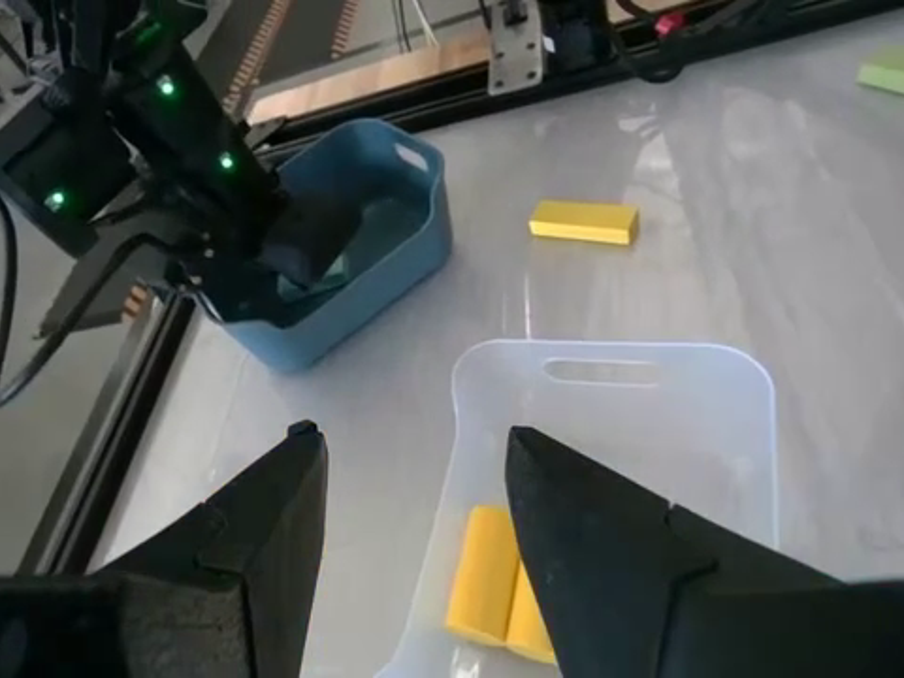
the yellow block at (x=597, y=223) lateral side vs the fingertips = Right.
the yellow block at (x=597, y=223) along-axis offset from the gripper tips = 33.9 cm.
